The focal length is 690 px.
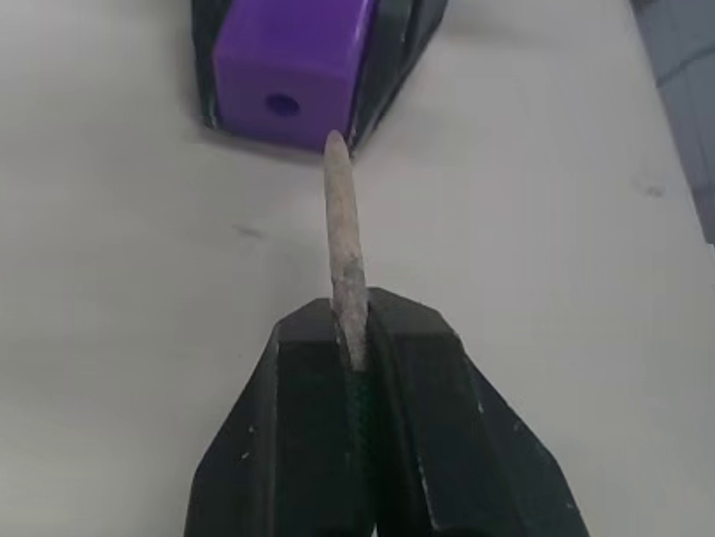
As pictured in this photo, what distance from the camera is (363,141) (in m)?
0.156

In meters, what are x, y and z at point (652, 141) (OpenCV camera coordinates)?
(0.072, -0.031, 0.176)

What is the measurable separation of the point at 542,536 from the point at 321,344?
0.093 ft

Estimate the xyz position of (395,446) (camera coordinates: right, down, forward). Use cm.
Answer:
(0.3, 1.7, 6.7)

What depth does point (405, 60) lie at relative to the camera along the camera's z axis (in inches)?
5.64

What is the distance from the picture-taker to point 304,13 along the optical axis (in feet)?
0.463

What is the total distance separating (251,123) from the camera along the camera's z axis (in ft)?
0.494

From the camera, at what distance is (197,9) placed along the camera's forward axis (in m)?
0.150

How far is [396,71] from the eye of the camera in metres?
0.142

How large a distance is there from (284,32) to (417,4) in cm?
2.8

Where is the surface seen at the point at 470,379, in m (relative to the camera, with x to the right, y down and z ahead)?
(0.012, 0.012, 0.074)

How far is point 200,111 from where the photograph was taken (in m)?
0.156

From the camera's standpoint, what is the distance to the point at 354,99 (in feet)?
0.470

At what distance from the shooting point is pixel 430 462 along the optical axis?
63 millimetres
